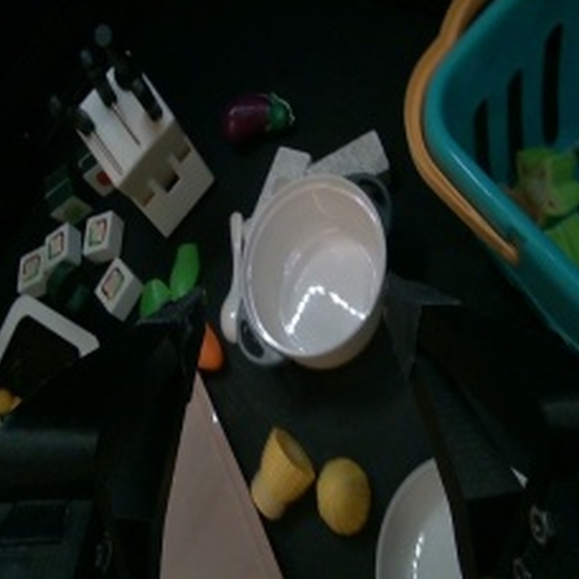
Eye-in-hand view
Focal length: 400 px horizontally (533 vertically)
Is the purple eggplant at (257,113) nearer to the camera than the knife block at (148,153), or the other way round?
the knife block

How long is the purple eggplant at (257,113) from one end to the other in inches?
2.9 inches

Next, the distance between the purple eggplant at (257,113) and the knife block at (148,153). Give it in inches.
5.0 inches

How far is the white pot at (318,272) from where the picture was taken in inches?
14.4 inches

